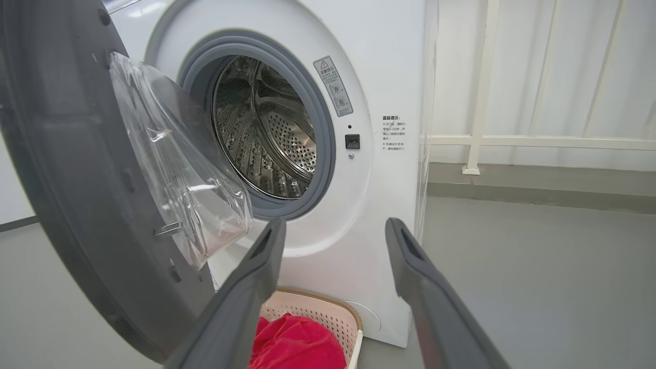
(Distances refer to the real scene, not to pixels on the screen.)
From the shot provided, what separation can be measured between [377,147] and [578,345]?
646mm

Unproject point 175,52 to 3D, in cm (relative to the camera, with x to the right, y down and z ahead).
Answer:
(-26.9, -27.1, 44.0)

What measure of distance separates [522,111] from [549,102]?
9.9 centimetres

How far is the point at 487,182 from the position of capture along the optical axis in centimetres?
111.0

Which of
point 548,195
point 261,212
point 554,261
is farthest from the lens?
point 548,195

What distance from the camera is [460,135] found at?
47.20 inches

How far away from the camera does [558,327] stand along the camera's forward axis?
0.57m

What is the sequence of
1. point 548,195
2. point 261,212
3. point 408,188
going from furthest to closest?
1. point 548,195
2. point 261,212
3. point 408,188

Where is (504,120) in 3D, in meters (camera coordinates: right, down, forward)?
(0.808, -0.381, 1.122)

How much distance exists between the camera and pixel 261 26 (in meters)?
0.36

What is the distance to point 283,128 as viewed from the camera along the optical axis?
857 mm

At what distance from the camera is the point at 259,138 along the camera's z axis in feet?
2.86

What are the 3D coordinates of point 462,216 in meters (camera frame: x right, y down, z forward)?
(0.559, 0.049, 1.031)

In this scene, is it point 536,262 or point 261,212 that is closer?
point 261,212

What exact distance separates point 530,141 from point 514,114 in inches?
5.49

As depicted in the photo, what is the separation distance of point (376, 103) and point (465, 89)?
40.39 inches

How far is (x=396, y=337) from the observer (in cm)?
53.7

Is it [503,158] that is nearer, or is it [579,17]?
[579,17]

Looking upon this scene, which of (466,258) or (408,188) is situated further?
(466,258)

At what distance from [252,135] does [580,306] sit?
1.05 m

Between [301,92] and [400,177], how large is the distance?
196 mm

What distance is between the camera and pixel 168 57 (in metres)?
0.45

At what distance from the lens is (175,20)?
409 millimetres
